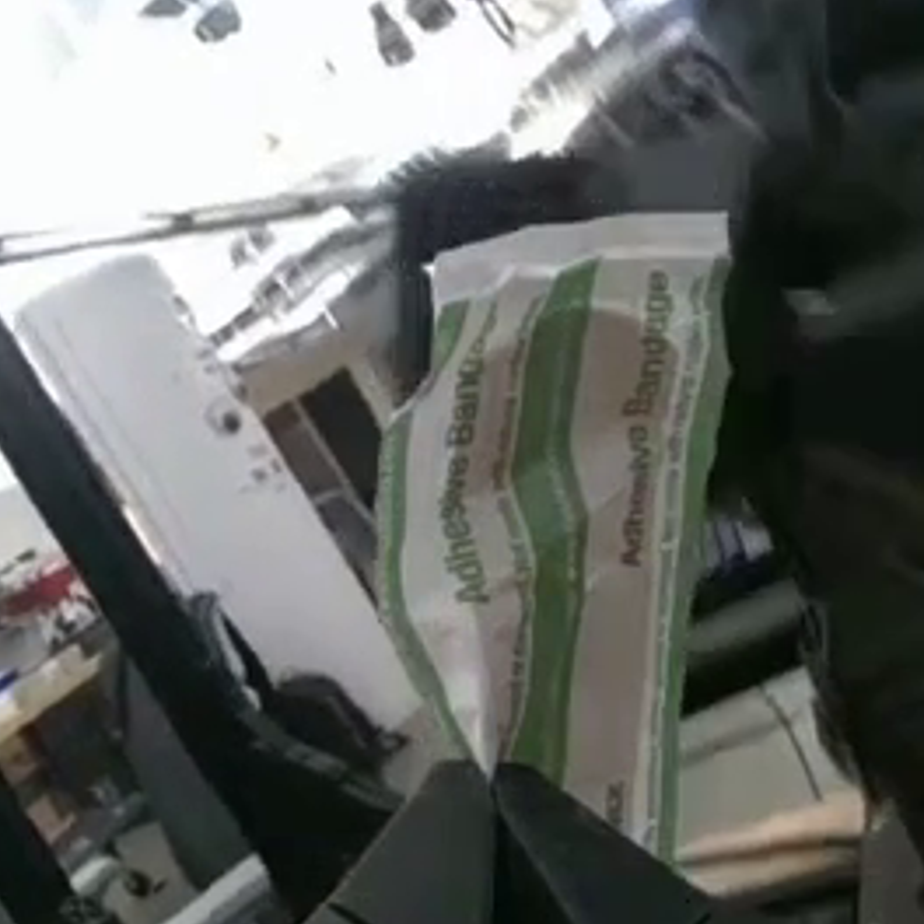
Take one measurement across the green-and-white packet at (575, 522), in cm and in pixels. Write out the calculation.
Actual size ≈ 3.4 cm
Endpoints: (381, 500), (697, 536)
Size in pixels = √((697 − 381)² + (536 − 500)²) = 318 px
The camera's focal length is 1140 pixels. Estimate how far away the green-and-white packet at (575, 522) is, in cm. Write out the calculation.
Depth = focal length × actual size / size in pixels = 1140 × 3.4 / 318 = 12.2 cm
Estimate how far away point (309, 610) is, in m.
3.650
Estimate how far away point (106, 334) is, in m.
3.623
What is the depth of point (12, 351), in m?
0.630
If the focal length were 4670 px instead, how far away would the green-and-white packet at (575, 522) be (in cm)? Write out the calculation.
Depth = focal length × actual size / size in pixels = 4670 × 3.4 / 318 = 49.9 cm
